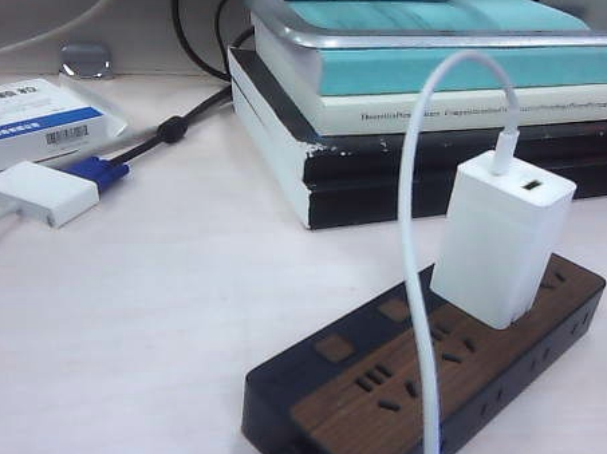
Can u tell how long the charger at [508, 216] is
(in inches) Taking its longest dimension, the charger at [508, 216] measures about 2.8 inches.
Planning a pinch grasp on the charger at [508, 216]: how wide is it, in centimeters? In reality, the charger at [508, 216] is 4.6 centimeters wide.
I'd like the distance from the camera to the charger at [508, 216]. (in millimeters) In camera coordinates, the charger at [508, 216] has a depth of 251 millimeters.
